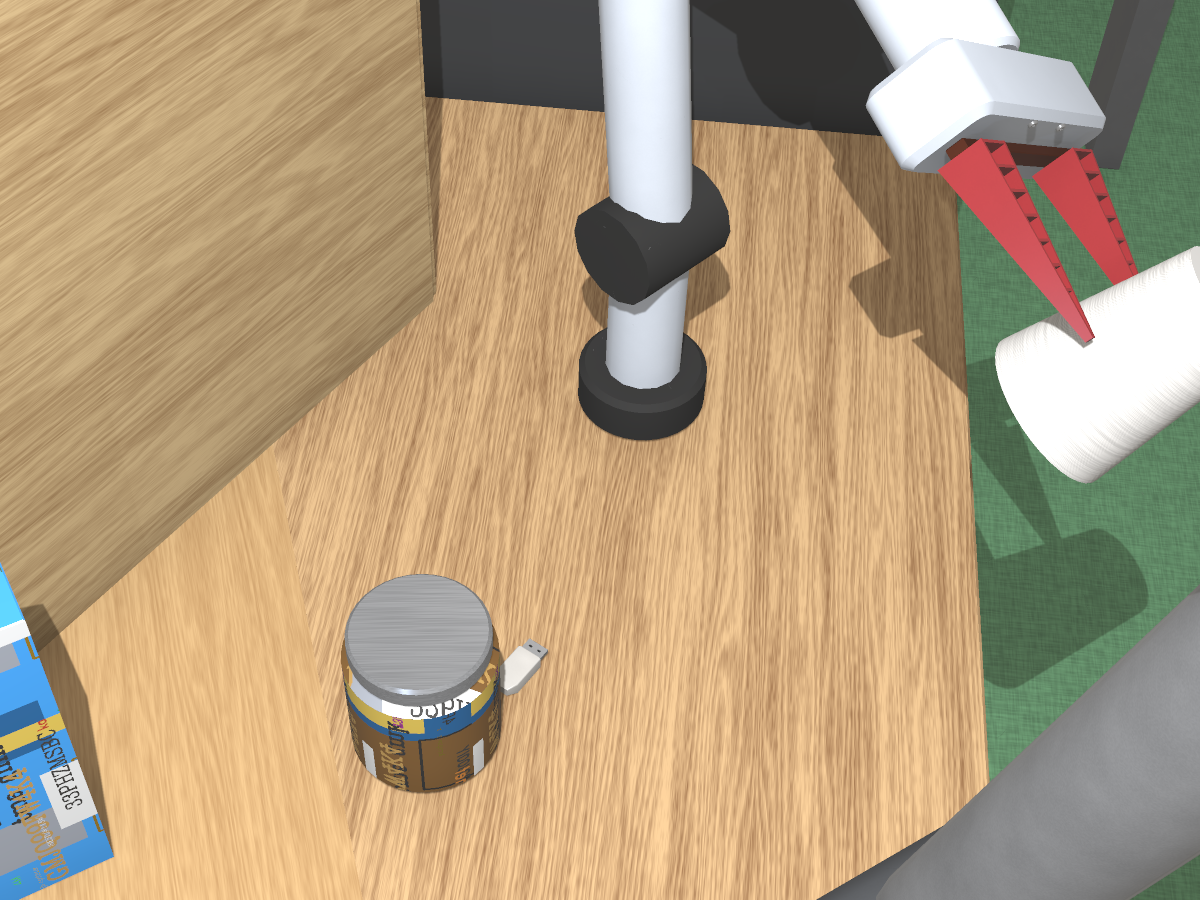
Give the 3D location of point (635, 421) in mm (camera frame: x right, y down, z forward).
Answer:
(23, -19, 1144)

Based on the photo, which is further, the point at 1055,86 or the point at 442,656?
the point at 442,656

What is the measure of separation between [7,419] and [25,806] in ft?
0.66

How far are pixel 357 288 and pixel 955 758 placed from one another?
19.22 inches

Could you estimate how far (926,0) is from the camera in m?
0.84

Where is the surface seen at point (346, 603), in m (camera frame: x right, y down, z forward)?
(-0.156, 0.095, 1.067)

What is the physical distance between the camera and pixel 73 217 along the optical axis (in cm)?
88.8

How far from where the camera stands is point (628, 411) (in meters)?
1.14

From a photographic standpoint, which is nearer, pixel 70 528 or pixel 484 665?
pixel 484 665

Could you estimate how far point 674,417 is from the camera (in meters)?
1.15

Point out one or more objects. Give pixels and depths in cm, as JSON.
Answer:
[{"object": "plug", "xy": [520, 666], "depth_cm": 102.9}]

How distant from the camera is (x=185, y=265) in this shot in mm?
984

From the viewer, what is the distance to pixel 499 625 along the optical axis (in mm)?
1060

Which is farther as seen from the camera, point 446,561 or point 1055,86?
point 446,561

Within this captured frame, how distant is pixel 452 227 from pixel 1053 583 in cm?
102.9

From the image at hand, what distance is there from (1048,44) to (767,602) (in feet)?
6.28

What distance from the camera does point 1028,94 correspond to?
0.82m

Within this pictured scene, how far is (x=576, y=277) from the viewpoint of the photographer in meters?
1.27
